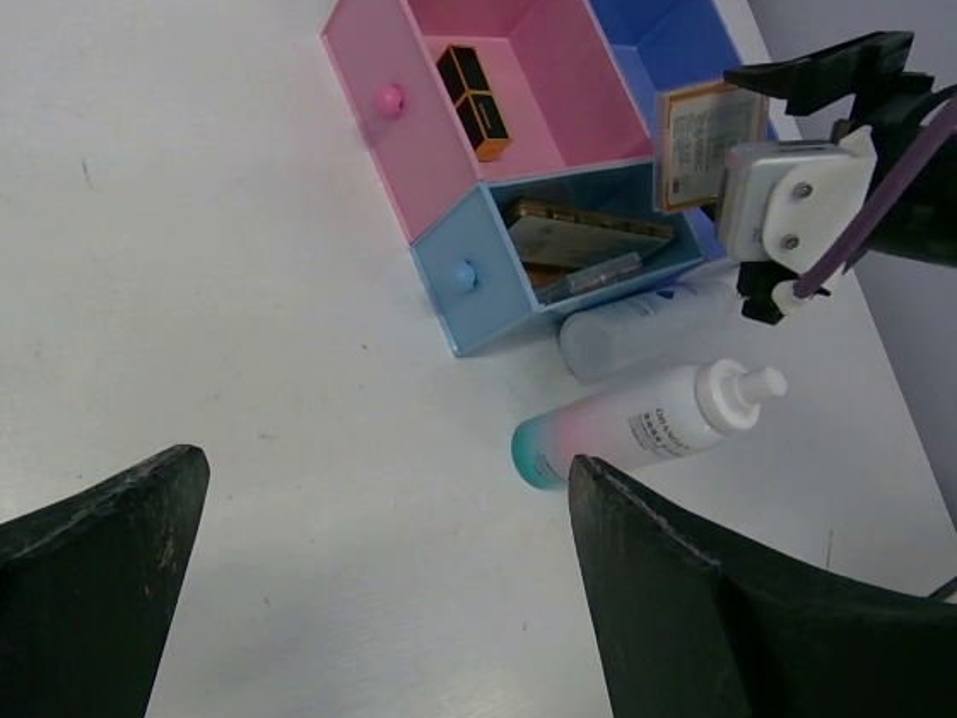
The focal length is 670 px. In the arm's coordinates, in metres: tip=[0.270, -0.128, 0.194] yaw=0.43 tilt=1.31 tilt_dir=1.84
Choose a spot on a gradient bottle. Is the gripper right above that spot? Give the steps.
Gradient bottle: pixel (641, 426)
Where the gripper would land: (190, 560)
Offset right in the picture ≈ 0.180 m
Offset up in the picture ≈ 0.064 m
Picture right, in the arm's axes = (cos(yaw), sin(yaw)) = (cos(0.43), sin(0.43)) = (0.909, 0.417)
Picture up, in the arm's axes = (-sin(yaw), cos(yaw)) = (-0.417, 0.909)
Move = offset right × picture right + offset up × picture up = 0.180 × (0.909, 0.417) + 0.064 × (-0.417, 0.909) = (0.137, 0.133) m
Target = tip + move = (0.270, -0.128) + (0.137, 0.133) = (0.407, 0.005) m
Length of the move = √(0.137² + 0.133²) = 0.191 m
Lined up (within 0.02 m)? 0.191 ≥ 0.02, so no
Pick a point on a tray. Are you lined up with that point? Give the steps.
Tray: pixel (409, 153)
Where the gripper would land: (190, 560)
Offset right in the picture ≈ 0.084 m
Offset up in the picture ≈ 0.230 m
Picture right, in the arm's axes = (cos(yaw), sin(yaw)) = (cos(0.43), sin(0.43)) = (0.909, 0.417)
Picture up, in the arm's axes = (-sin(yaw), cos(yaw)) = (-0.417, 0.909)
Move = offset right × picture right + offset up × picture up = 0.084 × (0.909, 0.417) + 0.230 × (-0.417, 0.909) = (-0.020, 0.244) m
Target = tip + move = (0.270, -0.128) + (-0.020, 0.244) = (0.250, 0.116) m
Length of the move = √((-0.020)² + 0.244²) = 0.245 m
Lined up (within 0.02 m)? 0.245 ≥ 0.02, so no
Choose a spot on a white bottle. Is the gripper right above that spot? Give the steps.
White bottle: pixel (616, 335)
Where the gripper would land: (190, 560)
Offset right in the picture ≈ 0.228 m
Offset up in the picture ≈ 0.146 m
Picture right, in the arm's axes = (cos(yaw), sin(yaw)) = (cos(0.43), sin(0.43)) = (0.909, 0.417)
Picture up, in the arm's axes = (-sin(yaw), cos(yaw)) = (-0.417, 0.909)
Move = offset right × picture right + offset up × picture up = 0.228 × (0.909, 0.417) + 0.146 × (-0.417, 0.909) = (0.146, 0.228) m
Target = tip + move = (0.270, -0.128) + (0.146, 0.228) = (0.416, 0.100) m
Length of the move = √(0.146² + 0.228²) = 0.271 m
Lined up (within 0.02 m)? 0.271 ≥ 0.02, so no
